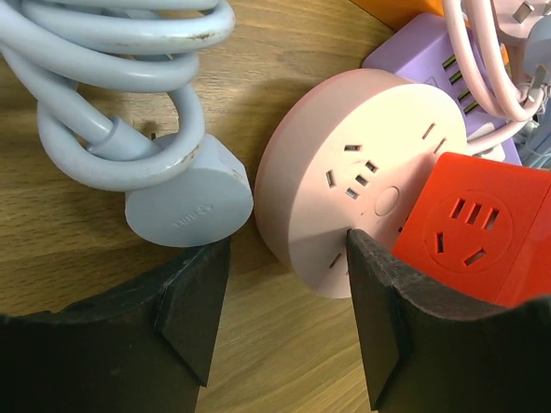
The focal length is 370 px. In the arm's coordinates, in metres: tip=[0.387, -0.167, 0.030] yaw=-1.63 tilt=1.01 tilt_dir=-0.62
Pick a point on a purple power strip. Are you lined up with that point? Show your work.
Purple power strip: pixel (417, 54)
Going straight down, the gripper lands at: (286, 234)
Offset right in the picture ≈ 0.062 m
Offset up in the picture ≈ 0.079 m
Picture right, in the arm's axes = (cos(yaw), sin(yaw)) = (cos(-1.63), sin(-1.63)) = (-0.059, -0.998)
Picture up, in the arm's axes = (-sin(yaw), cos(yaw)) = (0.998, -0.059)
Move = offset right * picture right + offset up * picture up = 0.062 * (-0.059, -0.998) + 0.079 * (0.998, -0.059) = (0.075, -0.067) m
Target = tip + move = (0.387, -0.167) + (0.075, -0.067) = (0.462, -0.234) m
Length of the move = sqrt(0.075^2 + (-0.067)^2) = 0.101 m
Lined up (within 0.02 m)? 0.101 >= 0.02, so no
